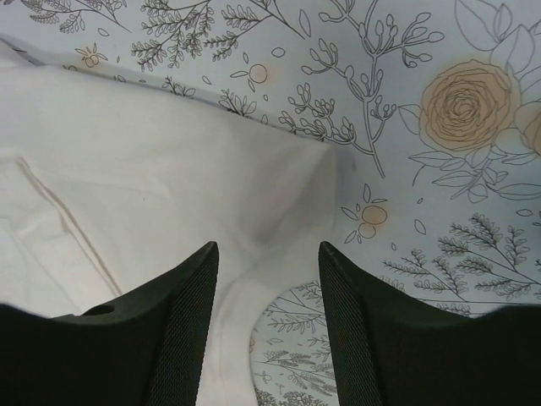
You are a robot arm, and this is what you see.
Input: How far does the spot at (x=416, y=97) lie from the point of view of this shot?
Output: approximately 15.0 cm
Input: Compute the depth of the spot at (x=105, y=127) in camera coordinates.
Output: approximately 19.4 cm
Input: Next: the spot at (x=467, y=32) or the spot at (x=454, y=181), which is closer to the camera?
Output: the spot at (x=467, y=32)
Input: Which would the camera see as farther away: the spot at (x=357, y=68) or the spot at (x=84, y=85)?
Output: the spot at (x=84, y=85)
Input: So how far away from us is the spot at (x=384, y=16) in this picture?
Output: approximately 14.0 cm
